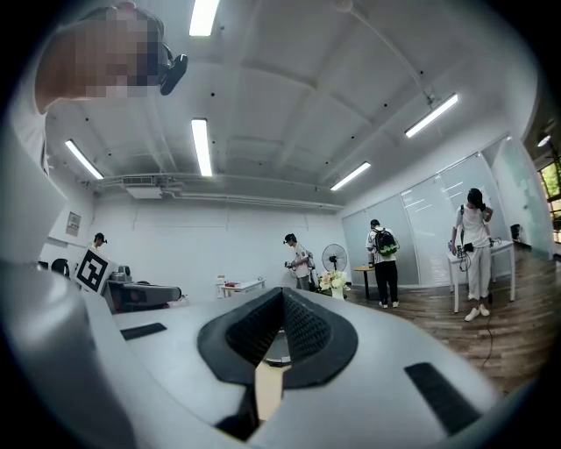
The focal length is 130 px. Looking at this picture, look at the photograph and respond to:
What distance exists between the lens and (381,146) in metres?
2.766

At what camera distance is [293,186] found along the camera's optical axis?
4.259 metres

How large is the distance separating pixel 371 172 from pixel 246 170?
3812 mm

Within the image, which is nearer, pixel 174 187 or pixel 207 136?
pixel 207 136

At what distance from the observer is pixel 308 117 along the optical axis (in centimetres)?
222.3

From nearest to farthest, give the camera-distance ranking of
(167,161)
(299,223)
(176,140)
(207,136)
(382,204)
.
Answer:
(207,136) < (176,140) < (167,161) < (382,204) < (299,223)

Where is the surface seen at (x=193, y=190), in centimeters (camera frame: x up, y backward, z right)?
(90.3, -315.3, -245.2)

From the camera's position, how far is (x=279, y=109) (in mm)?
2101

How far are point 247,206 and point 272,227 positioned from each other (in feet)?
3.180

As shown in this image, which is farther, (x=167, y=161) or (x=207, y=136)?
(x=167, y=161)

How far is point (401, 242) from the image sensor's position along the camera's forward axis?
268.6cm

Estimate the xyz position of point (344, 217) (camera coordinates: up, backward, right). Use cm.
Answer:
(24.4, -456.5, 227.0)

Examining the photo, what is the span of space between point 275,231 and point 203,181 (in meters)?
2.462

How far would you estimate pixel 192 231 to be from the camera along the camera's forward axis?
3052 millimetres

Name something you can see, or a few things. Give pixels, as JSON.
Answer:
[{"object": "cooker", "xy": [278, 350]}]

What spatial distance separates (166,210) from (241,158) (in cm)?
250.4

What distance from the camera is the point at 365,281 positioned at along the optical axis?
2752 mm

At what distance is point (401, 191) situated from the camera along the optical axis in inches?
106.34
